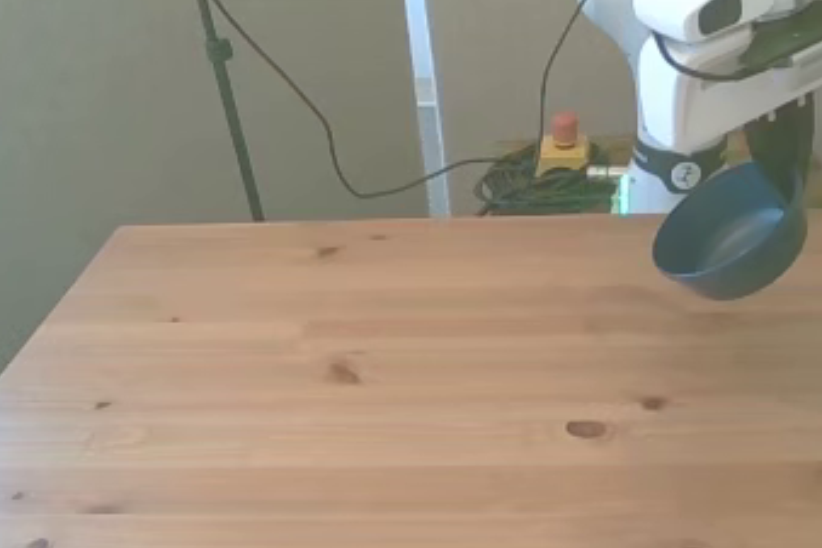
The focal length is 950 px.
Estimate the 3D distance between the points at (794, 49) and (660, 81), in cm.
10.3
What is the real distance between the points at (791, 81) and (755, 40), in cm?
4.9
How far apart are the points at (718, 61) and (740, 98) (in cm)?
3.3
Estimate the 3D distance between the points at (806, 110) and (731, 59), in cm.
9.0
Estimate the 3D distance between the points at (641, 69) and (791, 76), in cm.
10.8
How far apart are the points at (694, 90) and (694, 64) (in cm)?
2.3
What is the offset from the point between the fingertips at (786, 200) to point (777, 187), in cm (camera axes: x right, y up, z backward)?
-1.2, 0.8, 1.8
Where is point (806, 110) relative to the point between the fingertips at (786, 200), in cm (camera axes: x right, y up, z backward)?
0.1, 6.1, 4.9
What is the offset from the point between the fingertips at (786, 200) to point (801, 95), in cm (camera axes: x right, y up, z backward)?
-0.5, 7.0, 5.8
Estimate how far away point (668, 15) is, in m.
0.602
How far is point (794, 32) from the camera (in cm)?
64.9
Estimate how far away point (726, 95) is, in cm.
64.5
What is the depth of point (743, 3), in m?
0.596
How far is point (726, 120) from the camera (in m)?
0.654
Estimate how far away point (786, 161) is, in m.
0.708
